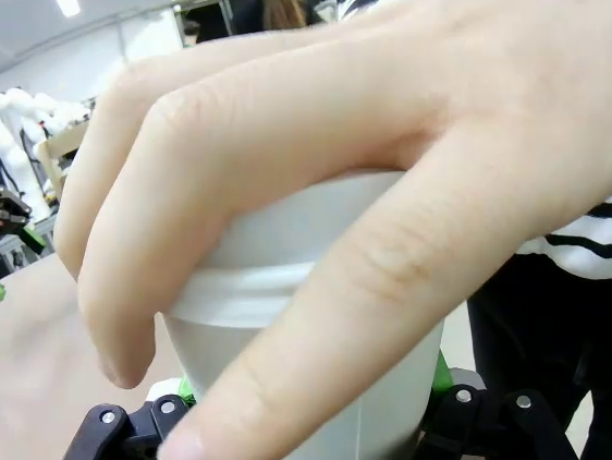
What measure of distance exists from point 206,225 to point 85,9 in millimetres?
5890

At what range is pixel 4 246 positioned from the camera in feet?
5.446

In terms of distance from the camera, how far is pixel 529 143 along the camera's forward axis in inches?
2.53

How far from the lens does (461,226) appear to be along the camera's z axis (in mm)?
61

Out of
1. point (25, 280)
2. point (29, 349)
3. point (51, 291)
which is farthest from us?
point (25, 280)

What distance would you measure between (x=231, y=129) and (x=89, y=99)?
21.495 feet

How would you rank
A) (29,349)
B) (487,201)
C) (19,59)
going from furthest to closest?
(19,59) → (29,349) → (487,201)

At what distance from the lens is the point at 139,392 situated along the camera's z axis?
302mm

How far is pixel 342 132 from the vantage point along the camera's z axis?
0.068m

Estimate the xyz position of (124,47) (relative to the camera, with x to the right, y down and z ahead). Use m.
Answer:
(-2.813, -2.883, 5.308)

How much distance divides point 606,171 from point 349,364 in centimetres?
6.8

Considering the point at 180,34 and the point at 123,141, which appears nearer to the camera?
the point at 123,141

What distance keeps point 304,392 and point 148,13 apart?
6.752 m

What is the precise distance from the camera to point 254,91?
6.5 centimetres

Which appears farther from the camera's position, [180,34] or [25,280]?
[180,34]

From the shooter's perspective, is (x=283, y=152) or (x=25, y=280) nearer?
(x=283, y=152)

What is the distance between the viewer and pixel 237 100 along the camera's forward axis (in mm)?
65

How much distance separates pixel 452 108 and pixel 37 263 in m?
0.888

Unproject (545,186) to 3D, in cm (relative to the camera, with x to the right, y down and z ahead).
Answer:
(4.4, -0.8, 6.4)

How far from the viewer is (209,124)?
0.064 meters

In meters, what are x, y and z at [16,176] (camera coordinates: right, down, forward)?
(-1.489, -0.289, 1.650)

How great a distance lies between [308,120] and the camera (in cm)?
6.6
